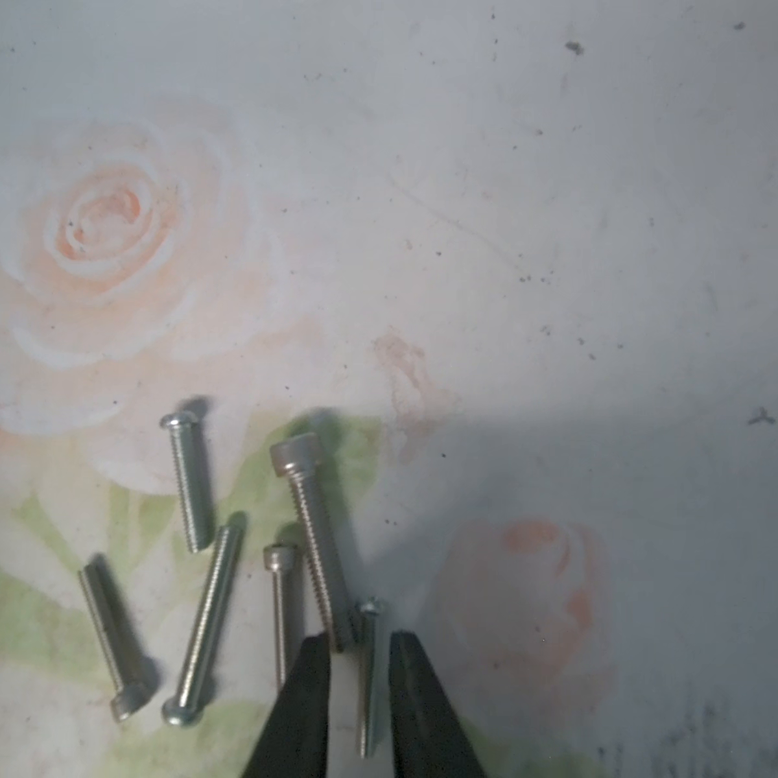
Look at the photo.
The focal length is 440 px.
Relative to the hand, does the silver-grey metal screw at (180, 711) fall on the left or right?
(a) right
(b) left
(b) left
